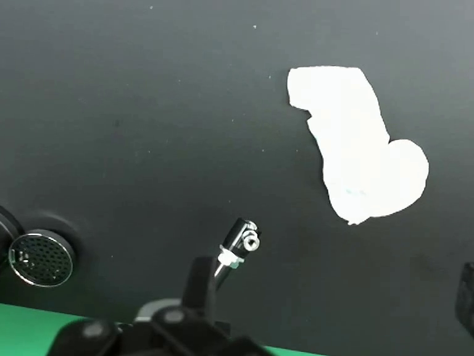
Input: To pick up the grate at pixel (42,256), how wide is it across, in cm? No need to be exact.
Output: around 9 centimetres
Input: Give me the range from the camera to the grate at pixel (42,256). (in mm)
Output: around 646 millimetres
